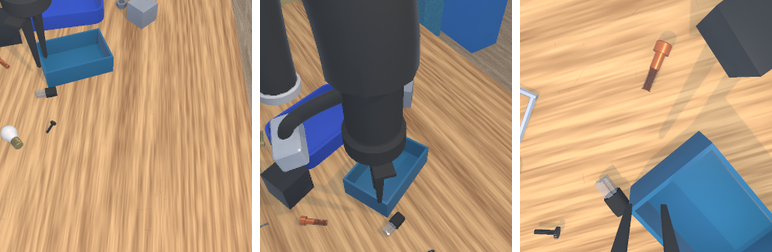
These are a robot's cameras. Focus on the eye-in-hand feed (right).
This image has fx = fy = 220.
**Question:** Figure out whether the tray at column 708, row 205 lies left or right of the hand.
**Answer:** That's right.

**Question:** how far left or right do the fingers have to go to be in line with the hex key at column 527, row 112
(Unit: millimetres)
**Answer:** 94 millimetres to the left, approximately.

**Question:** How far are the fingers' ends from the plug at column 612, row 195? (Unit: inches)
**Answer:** 1.8 inches away.

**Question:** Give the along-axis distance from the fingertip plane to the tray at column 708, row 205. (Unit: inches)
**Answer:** Around 1.8 inches forward.

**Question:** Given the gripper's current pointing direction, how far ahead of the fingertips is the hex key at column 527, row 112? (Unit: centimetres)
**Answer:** Roughly 3.9 centimetres ahead of the tips.

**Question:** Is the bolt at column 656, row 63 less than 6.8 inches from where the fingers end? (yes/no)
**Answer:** Yes

